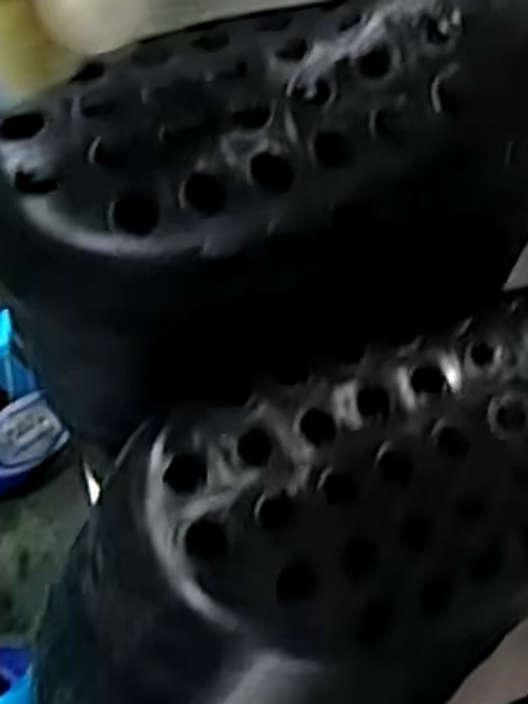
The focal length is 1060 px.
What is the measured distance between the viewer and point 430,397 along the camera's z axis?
0.264m

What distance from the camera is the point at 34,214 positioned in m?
0.238

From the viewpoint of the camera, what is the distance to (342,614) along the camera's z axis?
0.826ft

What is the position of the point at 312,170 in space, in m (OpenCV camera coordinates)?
(0.011, -0.041, 0.239)

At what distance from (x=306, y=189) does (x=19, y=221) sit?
6.4cm

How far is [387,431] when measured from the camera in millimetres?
261

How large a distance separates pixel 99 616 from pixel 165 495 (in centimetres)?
4.0

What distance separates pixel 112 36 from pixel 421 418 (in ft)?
0.409

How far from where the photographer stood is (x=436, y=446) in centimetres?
25.9

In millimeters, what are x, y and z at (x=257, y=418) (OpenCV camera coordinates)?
(-1, 16, 260)

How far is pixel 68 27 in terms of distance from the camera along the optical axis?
180 mm

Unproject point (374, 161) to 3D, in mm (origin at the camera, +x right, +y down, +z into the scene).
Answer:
(25, -44, 241)

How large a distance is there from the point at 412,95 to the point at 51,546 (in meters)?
0.337

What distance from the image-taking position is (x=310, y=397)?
262 mm

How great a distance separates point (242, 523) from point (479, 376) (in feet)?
0.231

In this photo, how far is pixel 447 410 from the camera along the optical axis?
10.32 inches

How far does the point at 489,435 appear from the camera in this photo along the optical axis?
26.2cm
